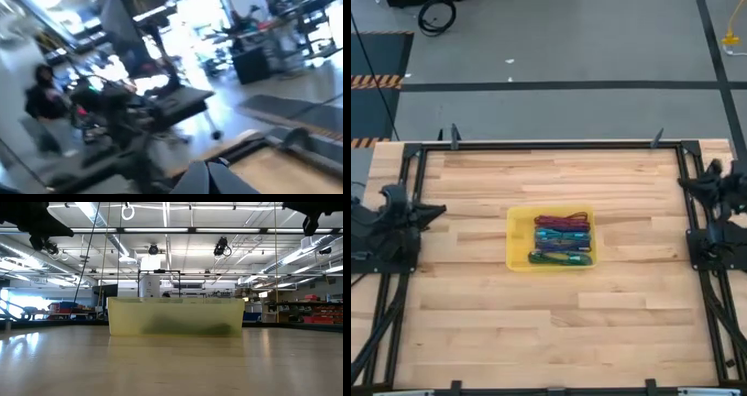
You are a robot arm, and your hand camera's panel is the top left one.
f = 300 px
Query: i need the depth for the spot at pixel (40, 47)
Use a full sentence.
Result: The estimated depth of the spot at pixel (40, 47) from the camera is 4.97 m.
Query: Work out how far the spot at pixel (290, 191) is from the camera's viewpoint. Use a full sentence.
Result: Looking through the camera, the spot at pixel (290, 191) is about 0.62 m away.
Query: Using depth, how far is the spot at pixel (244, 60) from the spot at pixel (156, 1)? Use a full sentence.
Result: The distance separating the spot at pixel (244, 60) and the spot at pixel (156, 1) is roughly 1.98 m.
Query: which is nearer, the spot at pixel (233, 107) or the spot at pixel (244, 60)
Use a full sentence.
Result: For the spot at pixel (233, 107) versus the spot at pixel (244, 60), closer to the camera is the spot at pixel (233, 107).
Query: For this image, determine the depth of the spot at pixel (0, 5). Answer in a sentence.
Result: The distance between the camera and the spot at pixel (0, 5) comes out to 4.57 m.
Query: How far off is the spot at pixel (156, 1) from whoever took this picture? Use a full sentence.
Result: The spot at pixel (156, 1) appears at a camera distance of 5.76 m.
